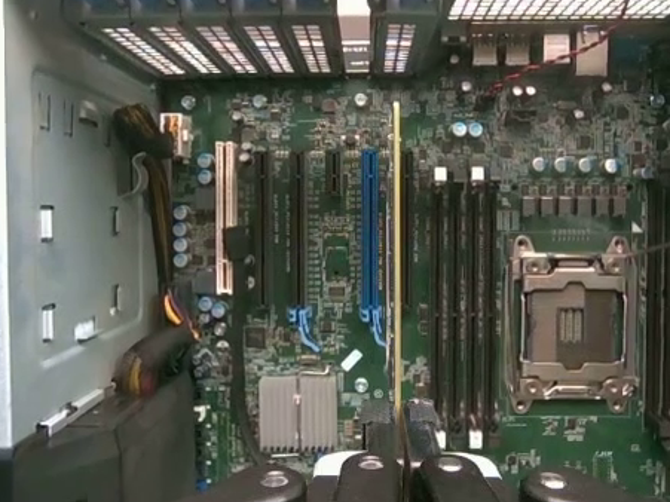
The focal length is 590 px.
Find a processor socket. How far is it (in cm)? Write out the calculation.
Position in the image: (571, 306)
Opposite edges: (571, 254), (571, 398)
Size in pixels = 398 - 254 = 144 px
Real size ~ 8.3 cm
Depth = focal length * real size / size in pixels = 590 * 8.3 / 144 = 34.0 cm
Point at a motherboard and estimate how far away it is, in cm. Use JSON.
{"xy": [550, 241], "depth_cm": 33.8}
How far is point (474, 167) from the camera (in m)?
0.335
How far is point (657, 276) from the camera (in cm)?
33.4
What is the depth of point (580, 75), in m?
0.307
